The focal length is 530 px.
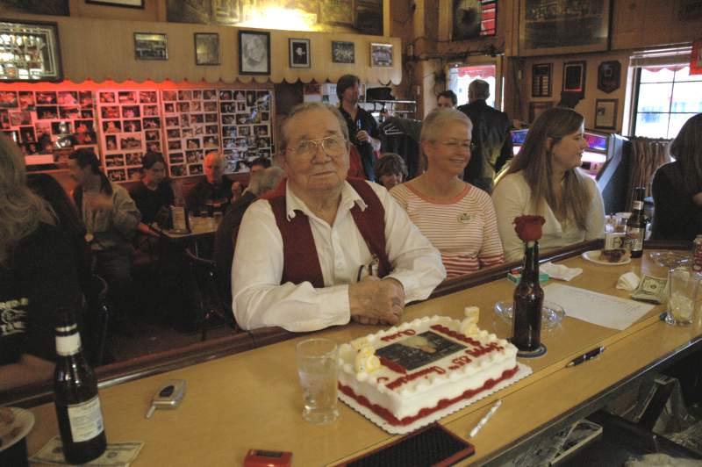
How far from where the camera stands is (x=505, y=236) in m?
2.74

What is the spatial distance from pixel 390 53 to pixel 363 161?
2.64 metres

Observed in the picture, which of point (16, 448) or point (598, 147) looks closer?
point (16, 448)

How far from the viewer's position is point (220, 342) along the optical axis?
144 cm

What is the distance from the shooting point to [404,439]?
1.04 meters

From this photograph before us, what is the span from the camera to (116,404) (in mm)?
1182

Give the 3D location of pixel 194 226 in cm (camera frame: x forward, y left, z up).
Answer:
(456, 134, 6)

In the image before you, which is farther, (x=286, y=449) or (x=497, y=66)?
(x=497, y=66)

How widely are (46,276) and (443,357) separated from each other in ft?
3.88

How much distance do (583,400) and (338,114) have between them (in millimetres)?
1292

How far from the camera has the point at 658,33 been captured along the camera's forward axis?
6457 mm

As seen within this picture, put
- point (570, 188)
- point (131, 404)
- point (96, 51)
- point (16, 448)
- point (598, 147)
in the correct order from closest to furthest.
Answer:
point (16, 448) → point (131, 404) → point (570, 188) → point (96, 51) → point (598, 147)

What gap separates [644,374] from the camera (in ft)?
4.35

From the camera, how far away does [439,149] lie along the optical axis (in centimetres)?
262

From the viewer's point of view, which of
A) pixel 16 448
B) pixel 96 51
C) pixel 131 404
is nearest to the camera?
pixel 16 448

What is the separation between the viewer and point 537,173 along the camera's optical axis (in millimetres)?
2855

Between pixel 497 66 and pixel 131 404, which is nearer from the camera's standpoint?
pixel 131 404

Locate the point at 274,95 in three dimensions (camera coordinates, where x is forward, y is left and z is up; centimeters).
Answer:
(704, 101, 182)

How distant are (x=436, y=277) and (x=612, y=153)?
489 centimetres

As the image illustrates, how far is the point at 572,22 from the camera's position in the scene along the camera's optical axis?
23.9 feet

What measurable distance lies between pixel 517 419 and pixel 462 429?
0.13 meters

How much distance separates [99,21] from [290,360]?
15.9ft

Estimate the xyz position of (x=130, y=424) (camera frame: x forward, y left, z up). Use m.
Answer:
(1.10, 0.46, -0.39)
